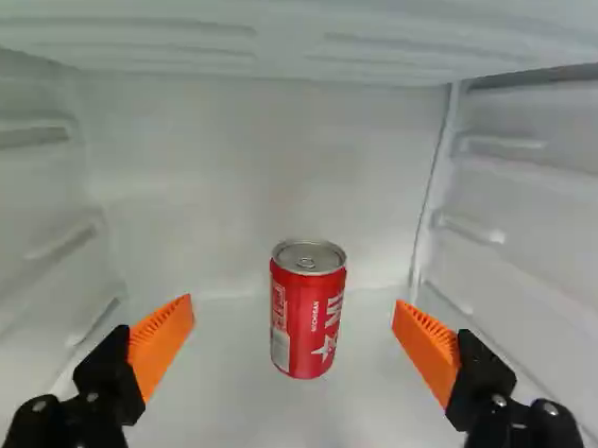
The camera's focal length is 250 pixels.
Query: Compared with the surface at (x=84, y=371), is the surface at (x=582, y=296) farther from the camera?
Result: Yes.
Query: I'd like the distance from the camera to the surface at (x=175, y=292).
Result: Its depth is about 12.1 in.
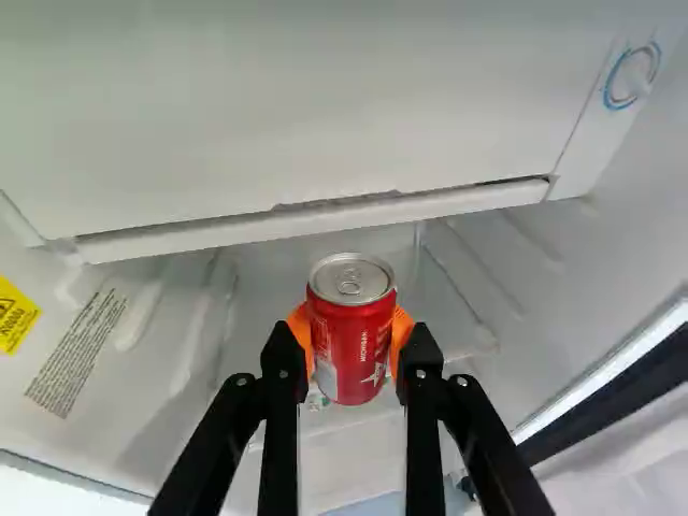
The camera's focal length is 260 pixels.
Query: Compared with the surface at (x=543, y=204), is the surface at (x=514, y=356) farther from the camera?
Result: Yes.
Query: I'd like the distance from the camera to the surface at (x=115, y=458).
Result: Its depth is about 6.8 in.
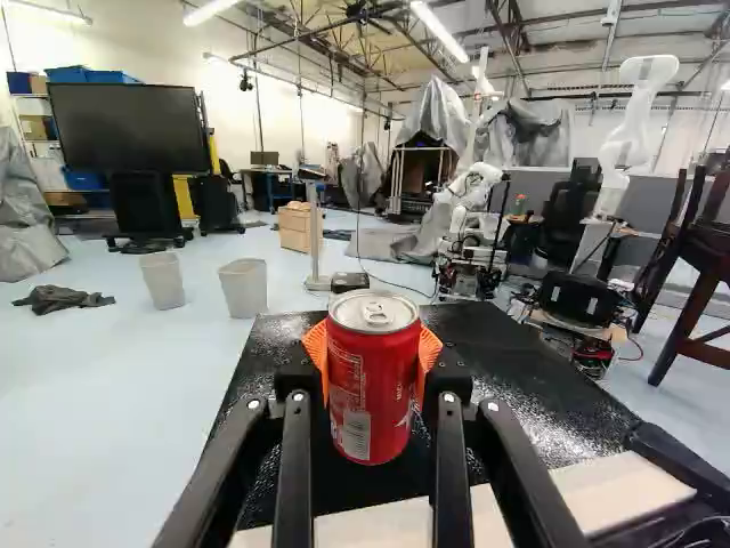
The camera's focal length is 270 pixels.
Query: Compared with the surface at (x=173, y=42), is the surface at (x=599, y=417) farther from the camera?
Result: No.
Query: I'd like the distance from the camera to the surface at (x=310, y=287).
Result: Its depth is about 99.6 in.
